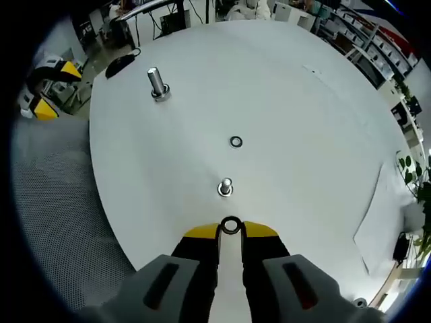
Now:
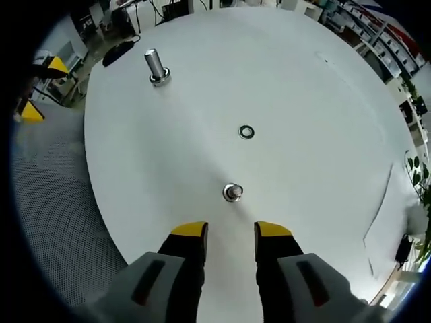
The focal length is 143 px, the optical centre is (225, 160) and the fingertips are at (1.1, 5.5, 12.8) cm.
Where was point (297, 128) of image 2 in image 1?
[283, 136]
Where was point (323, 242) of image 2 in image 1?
[313, 241]
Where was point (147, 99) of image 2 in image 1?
[148, 112]
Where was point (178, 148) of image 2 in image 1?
[178, 156]
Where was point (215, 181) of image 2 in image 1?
[209, 182]
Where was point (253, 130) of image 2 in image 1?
[241, 140]
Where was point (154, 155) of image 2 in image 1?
[156, 162]
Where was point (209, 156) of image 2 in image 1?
[205, 162]
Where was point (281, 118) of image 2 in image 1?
[268, 127]
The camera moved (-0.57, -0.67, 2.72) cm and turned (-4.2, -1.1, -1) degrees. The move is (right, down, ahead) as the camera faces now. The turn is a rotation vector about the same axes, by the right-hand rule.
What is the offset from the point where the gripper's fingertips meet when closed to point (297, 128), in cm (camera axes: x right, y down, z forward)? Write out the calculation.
Same point in image 1: (283, 136)
Lens distortion: too large to triangulate
Estimated depth: about 18.2 cm
Right of the camera: about 10.3 cm
Down from the camera: about -4.5 cm
From the fingertips = (right, down, depth) - fingertips = (10.3, -4.5, 18.2) - (1.1, 5.5, 12.8) = (9.2, -10.0, 5.4) cm
Between the fingers? no
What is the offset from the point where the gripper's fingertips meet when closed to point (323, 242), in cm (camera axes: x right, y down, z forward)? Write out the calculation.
Same point in image 1: (313, 241)
Lens distortion: too large to triangulate
Estimated depth: about 14.2 cm
Right of the camera: about 14.0 cm
Down from the camera: about 11.7 cm
From the fingertips = (right, down, depth) - fingertips = (14.0, 11.7, 14.2) - (1.1, 5.5, 12.8) = (12.9, 6.2, 1.4) cm
Between the fingers? no
